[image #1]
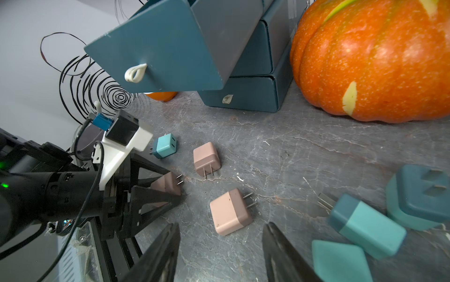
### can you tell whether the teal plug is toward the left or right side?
right

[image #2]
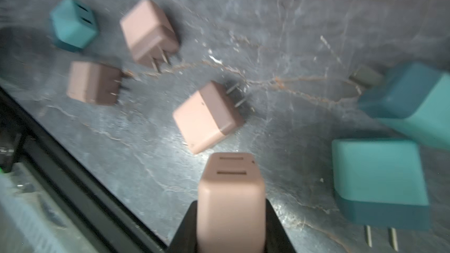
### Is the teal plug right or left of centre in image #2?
left

